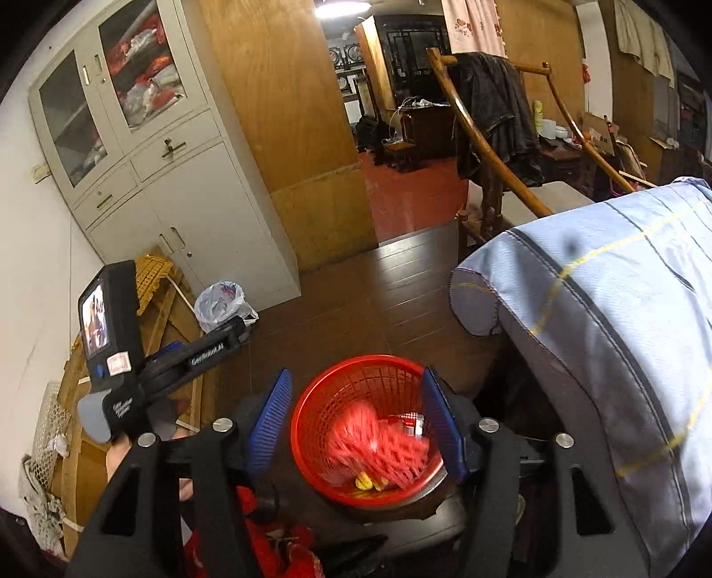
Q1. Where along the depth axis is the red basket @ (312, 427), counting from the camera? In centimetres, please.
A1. I'd estimate 36.3 cm.

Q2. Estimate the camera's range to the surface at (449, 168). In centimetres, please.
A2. Maybe 256.8 cm.

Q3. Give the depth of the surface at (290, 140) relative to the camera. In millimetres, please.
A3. It's roughly 1183 mm from the lens.

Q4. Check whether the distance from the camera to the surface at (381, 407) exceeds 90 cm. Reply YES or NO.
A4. NO

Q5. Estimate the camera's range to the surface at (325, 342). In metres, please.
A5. About 1.157 m from the camera.

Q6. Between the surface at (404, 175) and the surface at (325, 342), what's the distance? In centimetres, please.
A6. Around 215.6 cm, point to point.

